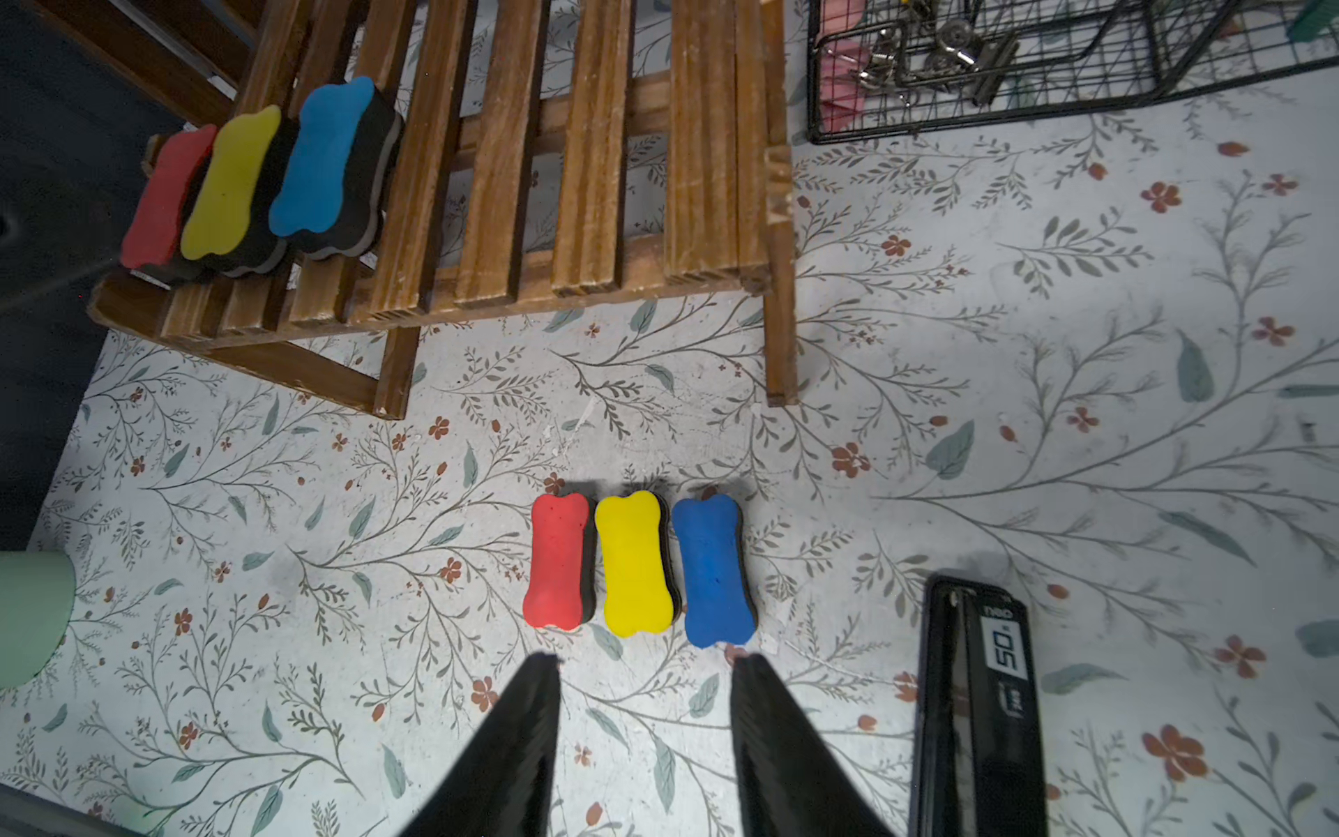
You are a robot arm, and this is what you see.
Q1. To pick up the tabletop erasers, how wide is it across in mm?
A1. about 38 millimeters

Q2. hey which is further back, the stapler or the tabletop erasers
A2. the tabletop erasers

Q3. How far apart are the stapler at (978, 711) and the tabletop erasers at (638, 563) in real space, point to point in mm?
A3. about 158 millimeters

